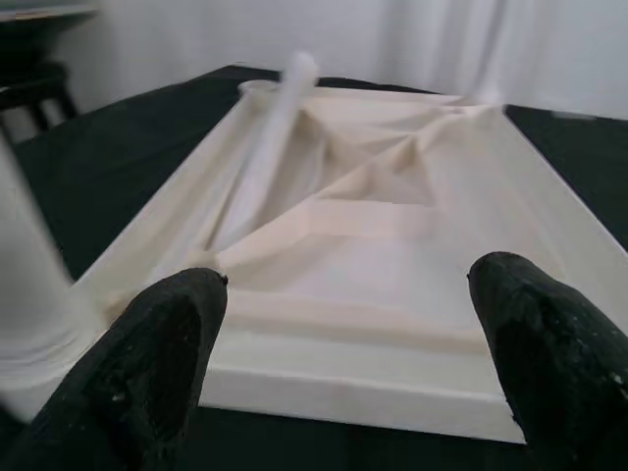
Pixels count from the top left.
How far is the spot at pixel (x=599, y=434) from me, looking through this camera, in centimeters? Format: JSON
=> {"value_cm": 6.0}
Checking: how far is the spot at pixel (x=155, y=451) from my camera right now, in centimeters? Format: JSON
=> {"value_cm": 6.6}
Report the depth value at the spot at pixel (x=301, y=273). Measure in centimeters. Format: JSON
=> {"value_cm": 22.4}
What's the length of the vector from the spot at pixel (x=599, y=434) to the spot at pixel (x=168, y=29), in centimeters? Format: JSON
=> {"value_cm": 92.2}
